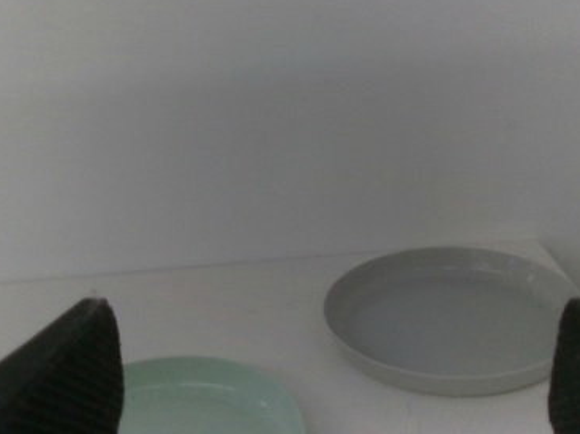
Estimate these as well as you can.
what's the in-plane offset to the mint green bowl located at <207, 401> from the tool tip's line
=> The gripper is lined up with the mint green bowl located at <207, 401> once it moves 6.4 centimeters left and 23.3 centimeters down.
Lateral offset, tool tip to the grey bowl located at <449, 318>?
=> Lining my fingers up with the grey bowl located at <449, 318> takes a sideways move of 10.9 centimeters right.
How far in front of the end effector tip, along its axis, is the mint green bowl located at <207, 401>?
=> In the gripper's forward direction, the gap from the tips to the mint green bowl located at <207, 401> measures 28.3 centimeters.
